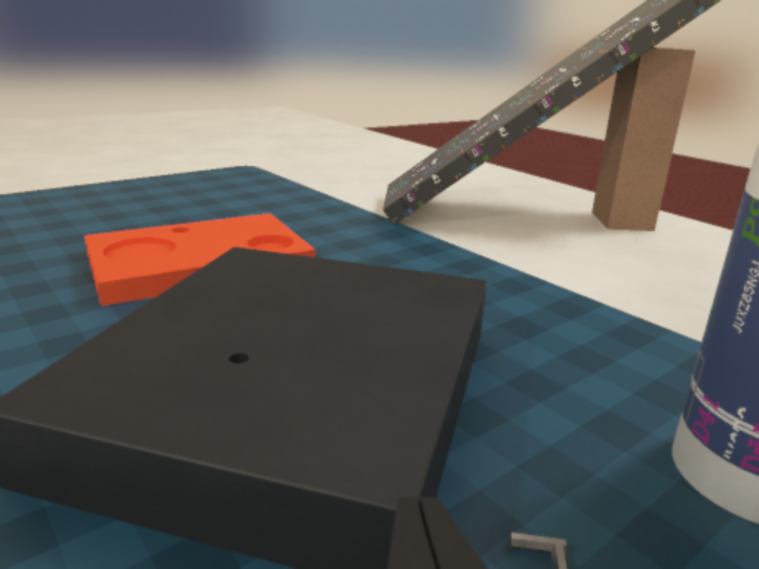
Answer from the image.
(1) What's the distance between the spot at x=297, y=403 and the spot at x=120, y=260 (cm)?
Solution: 18.8 centimeters
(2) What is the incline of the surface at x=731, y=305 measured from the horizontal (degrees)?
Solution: 90°
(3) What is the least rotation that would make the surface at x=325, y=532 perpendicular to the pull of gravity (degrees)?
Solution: 90°
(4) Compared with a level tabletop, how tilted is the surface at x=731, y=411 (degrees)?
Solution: 90°
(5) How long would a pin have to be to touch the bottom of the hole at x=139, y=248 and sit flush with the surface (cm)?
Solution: 0.4 centimeters
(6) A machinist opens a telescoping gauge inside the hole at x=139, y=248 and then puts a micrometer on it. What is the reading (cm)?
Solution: 3.6 centimeters
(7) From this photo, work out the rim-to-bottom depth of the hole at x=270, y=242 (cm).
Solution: 0.5 centimeters
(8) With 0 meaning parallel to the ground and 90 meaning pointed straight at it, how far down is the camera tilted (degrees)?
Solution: 23°
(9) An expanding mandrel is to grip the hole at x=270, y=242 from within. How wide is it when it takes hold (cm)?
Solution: 2.6 centimeters
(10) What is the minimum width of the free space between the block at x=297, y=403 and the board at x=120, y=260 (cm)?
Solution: 1.7 centimeters
